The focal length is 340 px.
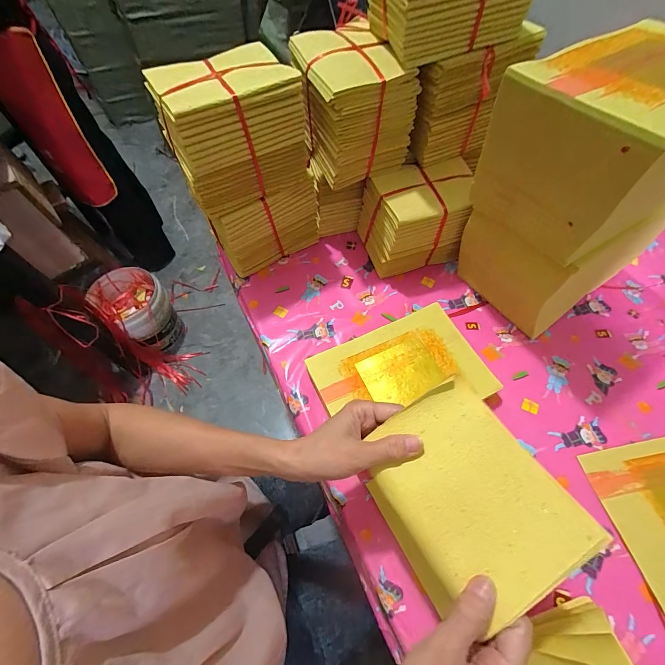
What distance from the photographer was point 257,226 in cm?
52.1

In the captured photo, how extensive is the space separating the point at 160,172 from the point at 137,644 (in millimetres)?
2209

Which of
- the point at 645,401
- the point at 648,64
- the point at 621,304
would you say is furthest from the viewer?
the point at 621,304

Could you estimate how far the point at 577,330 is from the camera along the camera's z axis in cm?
53.5

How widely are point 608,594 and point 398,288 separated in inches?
18.13

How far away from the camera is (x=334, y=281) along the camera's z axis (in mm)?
594

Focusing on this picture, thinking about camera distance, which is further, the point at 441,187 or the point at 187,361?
the point at 187,361

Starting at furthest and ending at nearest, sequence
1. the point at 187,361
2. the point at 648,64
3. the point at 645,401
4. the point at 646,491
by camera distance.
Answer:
the point at 187,361
the point at 645,401
the point at 646,491
the point at 648,64

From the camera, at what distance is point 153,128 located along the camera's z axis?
6.684ft

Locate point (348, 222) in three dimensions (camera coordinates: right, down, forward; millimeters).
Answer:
(29, -202, 619)

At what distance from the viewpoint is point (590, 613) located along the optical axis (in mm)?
337

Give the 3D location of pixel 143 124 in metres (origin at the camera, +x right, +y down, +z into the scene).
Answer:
(-1.149, -1.265, 2.056)

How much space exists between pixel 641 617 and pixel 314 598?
0.396 metres

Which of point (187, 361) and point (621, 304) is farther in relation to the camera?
point (187, 361)

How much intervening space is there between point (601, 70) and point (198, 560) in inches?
22.27

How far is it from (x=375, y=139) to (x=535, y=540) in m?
0.472

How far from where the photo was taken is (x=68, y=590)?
173 mm

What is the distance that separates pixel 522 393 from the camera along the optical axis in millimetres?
484

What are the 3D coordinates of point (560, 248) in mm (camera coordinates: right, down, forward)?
(257, -94, 381)

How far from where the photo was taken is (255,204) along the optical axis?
0.493m

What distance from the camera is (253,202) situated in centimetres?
48.9

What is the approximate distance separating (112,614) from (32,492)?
0.271 feet

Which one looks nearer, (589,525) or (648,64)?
(589,525)
